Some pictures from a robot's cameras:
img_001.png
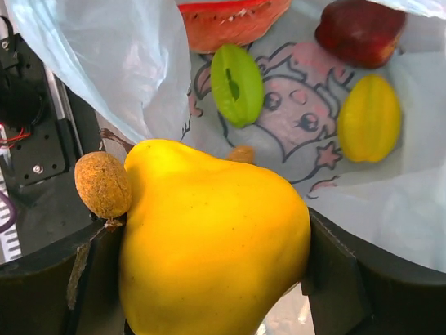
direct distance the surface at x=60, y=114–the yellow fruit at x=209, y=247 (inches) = 15.6
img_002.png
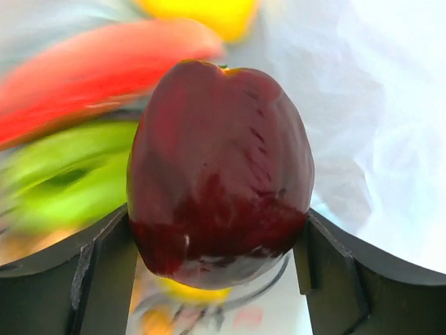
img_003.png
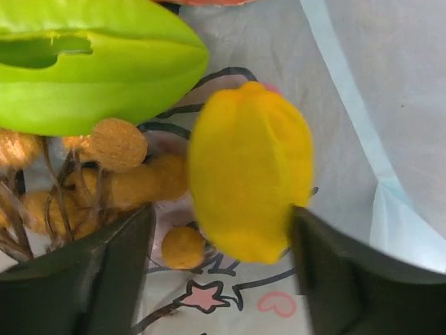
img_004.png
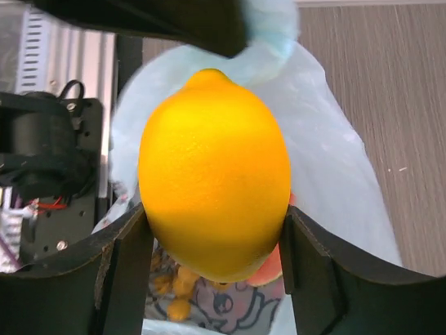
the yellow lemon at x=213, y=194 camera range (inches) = 4.4
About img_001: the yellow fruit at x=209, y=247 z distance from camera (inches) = 3.6
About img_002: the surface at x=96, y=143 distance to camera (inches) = 7.7
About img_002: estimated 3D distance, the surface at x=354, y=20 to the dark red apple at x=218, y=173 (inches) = 8.8
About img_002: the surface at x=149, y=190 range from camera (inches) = 4.2
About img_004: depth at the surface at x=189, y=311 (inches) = 14.2
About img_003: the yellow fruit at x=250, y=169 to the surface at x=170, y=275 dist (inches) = 4.0
